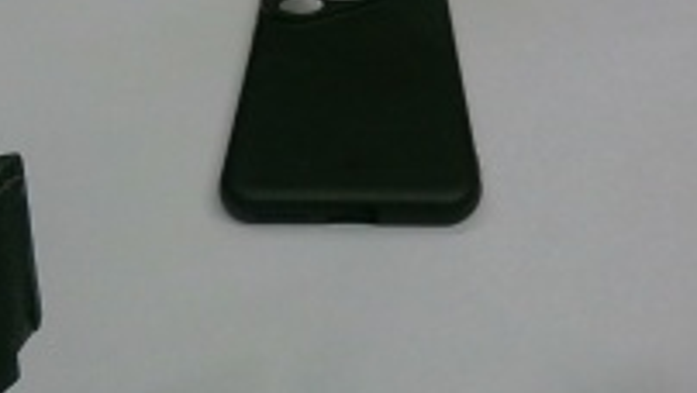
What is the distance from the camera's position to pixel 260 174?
0.731 feet

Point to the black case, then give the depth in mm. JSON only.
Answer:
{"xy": [346, 94], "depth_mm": 254}

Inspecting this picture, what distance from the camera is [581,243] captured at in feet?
0.708

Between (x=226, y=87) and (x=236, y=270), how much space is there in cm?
9.1

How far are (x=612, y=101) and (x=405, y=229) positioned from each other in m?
0.099

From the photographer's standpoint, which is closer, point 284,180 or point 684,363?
point 684,363

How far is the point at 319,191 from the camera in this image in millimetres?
218

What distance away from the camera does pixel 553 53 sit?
290 mm

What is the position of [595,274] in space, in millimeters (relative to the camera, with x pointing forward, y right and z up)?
(207, 67, -21)

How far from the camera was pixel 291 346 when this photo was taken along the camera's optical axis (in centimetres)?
19.0

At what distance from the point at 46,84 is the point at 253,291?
0.442 feet

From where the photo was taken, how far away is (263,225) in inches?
8.73

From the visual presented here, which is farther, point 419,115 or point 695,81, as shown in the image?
point 695,81

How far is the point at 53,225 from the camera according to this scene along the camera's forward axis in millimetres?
222

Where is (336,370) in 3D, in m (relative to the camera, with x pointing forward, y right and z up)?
(0.185, -0.003, -0.042)

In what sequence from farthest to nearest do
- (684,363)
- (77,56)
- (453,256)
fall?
(77,56) → (453,256) → (684,363)

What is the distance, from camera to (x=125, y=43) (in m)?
0.299

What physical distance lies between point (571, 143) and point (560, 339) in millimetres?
82
